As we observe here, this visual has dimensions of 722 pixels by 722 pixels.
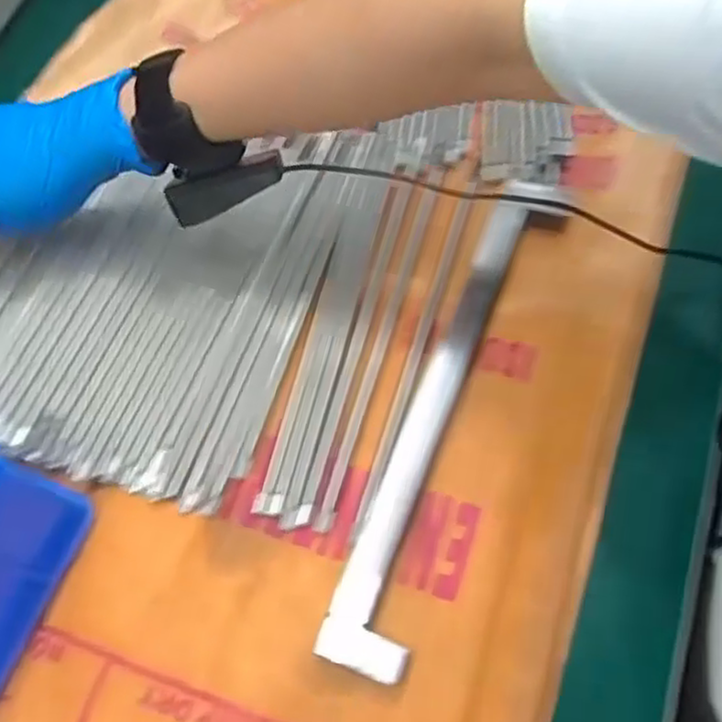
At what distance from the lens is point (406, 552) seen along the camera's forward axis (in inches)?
15.95

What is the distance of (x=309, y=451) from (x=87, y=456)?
13.6cm

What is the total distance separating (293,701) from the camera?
0.380 meters

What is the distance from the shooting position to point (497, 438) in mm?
429

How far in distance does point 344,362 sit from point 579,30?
0.241 m

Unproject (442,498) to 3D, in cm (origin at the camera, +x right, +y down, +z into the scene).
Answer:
(4.8, 8.2, 41.8)

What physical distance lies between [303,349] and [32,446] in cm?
17.5

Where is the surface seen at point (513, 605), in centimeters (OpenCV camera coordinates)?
(8.4, 13.5, 38.8)

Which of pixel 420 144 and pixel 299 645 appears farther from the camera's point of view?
pixel 420 144

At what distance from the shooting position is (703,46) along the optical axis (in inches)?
10.07

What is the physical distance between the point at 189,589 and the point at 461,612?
0.514 feet

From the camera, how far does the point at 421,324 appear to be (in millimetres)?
462

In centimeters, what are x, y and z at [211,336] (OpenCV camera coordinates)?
(-10.0, -1.6, 47.0)

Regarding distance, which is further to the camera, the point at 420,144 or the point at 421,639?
the point at 420,144

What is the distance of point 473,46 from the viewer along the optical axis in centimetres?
31.8

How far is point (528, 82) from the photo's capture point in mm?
328

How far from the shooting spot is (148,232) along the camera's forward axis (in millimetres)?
491

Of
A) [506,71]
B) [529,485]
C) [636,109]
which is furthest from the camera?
[529,485]

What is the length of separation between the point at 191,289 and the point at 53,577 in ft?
0.648

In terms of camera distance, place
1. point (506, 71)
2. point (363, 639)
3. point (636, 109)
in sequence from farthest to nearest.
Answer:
point (363, 639)
point (506, 71)
point (636, 109)

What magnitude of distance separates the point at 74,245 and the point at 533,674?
0.397 metres

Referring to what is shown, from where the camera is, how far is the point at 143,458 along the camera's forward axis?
434 millimetres
